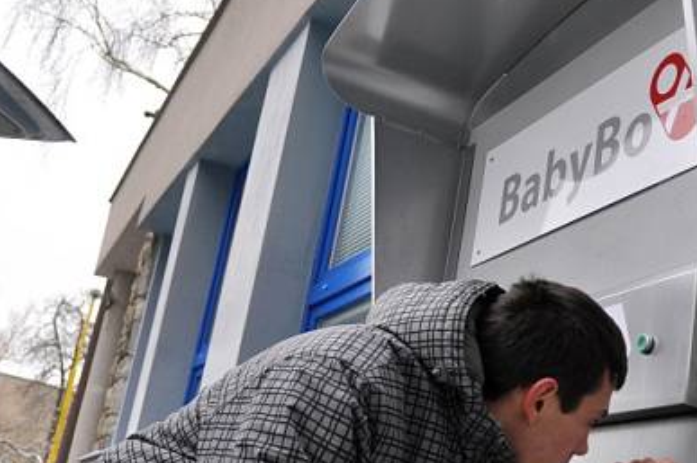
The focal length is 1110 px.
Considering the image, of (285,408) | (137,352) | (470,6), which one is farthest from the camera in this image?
(137,352)

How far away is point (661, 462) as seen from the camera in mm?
1951

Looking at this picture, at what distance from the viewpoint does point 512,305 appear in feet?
6.11

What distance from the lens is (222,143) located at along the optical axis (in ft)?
24.3

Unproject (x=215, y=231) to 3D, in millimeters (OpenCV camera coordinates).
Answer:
(-933, 1, 7766)

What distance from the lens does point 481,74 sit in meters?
3.07

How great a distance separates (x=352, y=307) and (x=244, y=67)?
7.72 feet

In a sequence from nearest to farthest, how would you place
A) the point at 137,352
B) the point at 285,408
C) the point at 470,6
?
the point at 285,408 < the point at 470,6 < the point at 137,352

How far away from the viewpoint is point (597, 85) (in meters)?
2.58

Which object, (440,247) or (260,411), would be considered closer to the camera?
(260,411)

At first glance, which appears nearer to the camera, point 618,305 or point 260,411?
point 260,411

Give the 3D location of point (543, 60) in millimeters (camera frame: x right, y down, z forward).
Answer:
(490, -431, 2855)

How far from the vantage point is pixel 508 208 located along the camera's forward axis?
113 inches

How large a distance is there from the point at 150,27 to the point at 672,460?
454 inches

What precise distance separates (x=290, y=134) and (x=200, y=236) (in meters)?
2.44

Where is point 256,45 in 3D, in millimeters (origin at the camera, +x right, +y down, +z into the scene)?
(-541, -1087, 6556)

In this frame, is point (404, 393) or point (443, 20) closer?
point (404, 393)

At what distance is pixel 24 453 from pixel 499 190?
29.0m

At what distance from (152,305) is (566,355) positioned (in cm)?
782

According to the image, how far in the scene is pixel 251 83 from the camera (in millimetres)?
6509

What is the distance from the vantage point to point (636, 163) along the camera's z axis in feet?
7.75

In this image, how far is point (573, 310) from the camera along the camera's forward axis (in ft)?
6.05

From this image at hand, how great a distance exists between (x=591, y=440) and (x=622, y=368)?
48 centimetres
